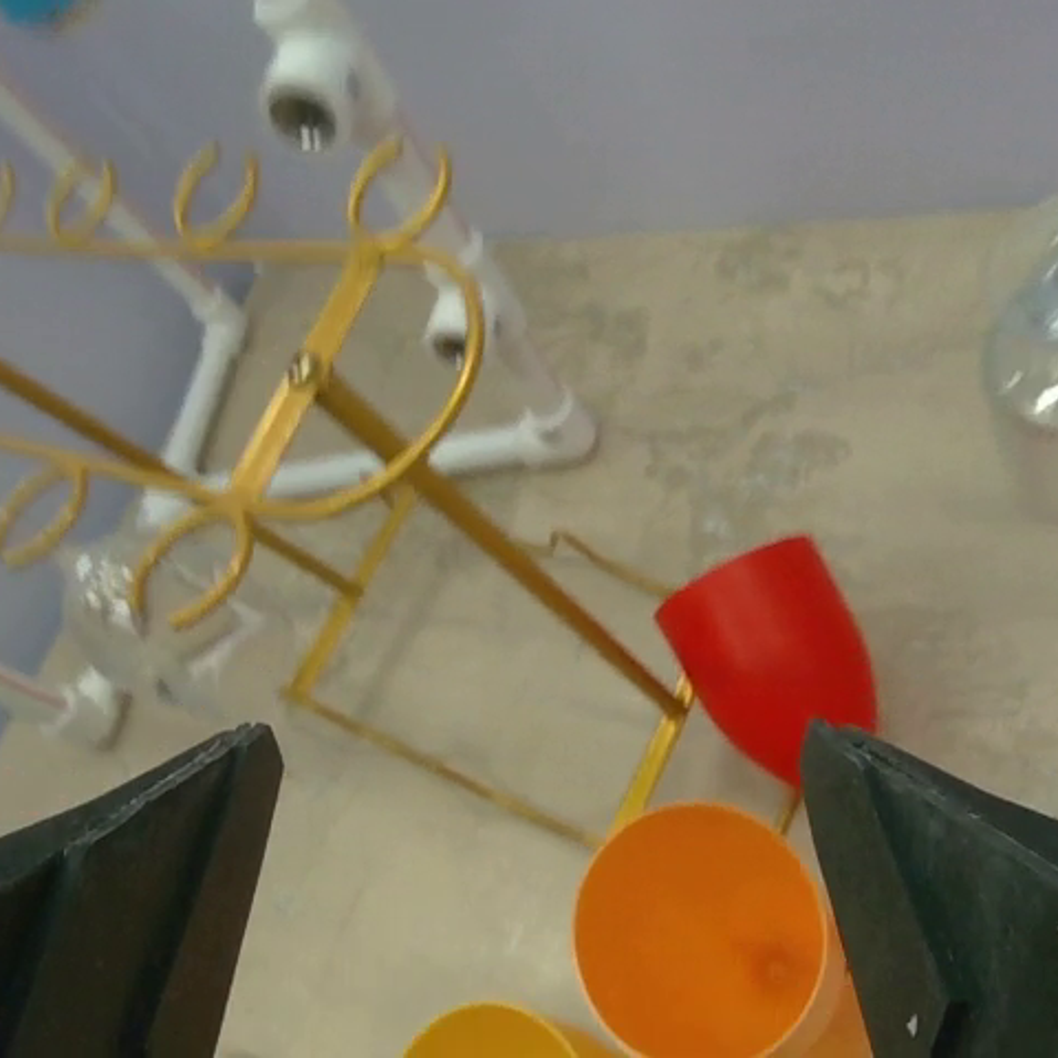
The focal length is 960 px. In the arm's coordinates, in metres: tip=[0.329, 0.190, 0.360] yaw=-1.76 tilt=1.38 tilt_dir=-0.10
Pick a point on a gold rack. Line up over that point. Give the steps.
Gold rack: at (375, 252)
Spot straight below the gripper: (887, 976)
Offset right in the picture ~ -0.057 m
Offset up in the picture ~ 0.145 m
Picture right, in the arm's axes = (cos(yaw), sin(yaw)) = (cos(-1.76), sin(-1.76)) = (-0.188, -0.982)
Picture up, in the arm's axes = (-sin(yaw), cos(yaw)) = (0.982, -0.188)
Move = offset right * picture right + offset up * picture up = -0.057 * (-0.188, -0.982) + 0.145 * (0.982, -0.188) = (0.153, 0.029) m
Target = tip + move = (0.329, 0.190) + (0.153, 0.029) = (0.482, 0.219) m
Distance to move = sqrt(0.153**2 + 0.029**2) = 0.156 m
Lined up before the move (within 0.02 m)? 0.156 >= 0.02, so no
